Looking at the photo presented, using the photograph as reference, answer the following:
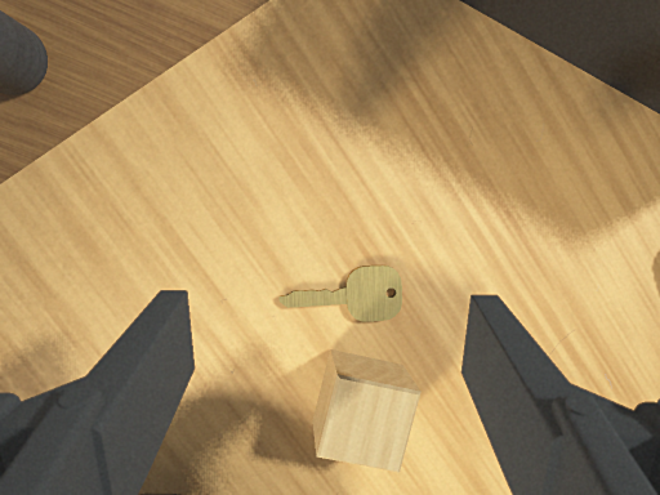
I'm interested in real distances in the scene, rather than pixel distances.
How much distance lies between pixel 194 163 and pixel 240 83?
0.034 metres

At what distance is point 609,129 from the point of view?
0.197 metres

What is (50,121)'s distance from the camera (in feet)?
0.593

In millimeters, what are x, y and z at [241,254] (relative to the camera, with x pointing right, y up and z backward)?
(-34, -3, -190)

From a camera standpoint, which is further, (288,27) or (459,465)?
(459,465)

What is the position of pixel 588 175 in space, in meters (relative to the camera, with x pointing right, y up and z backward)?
(0.103, 0.029, -0.198)

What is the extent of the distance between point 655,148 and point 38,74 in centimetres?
23.6

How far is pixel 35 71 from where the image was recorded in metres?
0.171

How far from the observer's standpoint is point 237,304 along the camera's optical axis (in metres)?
0.192

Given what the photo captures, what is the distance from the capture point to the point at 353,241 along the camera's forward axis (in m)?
0.193

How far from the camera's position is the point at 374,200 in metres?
0.192

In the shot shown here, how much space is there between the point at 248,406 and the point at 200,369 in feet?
0.079

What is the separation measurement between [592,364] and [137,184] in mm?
196

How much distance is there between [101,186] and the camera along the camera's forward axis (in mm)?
183

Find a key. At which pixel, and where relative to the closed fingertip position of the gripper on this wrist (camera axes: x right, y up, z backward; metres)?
(357, 294), offset (0.011, 0.004, -0.062)

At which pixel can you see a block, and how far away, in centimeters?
(365, 411), 16.9 centimeters

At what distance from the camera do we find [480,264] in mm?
198

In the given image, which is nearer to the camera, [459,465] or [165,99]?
[165,99]
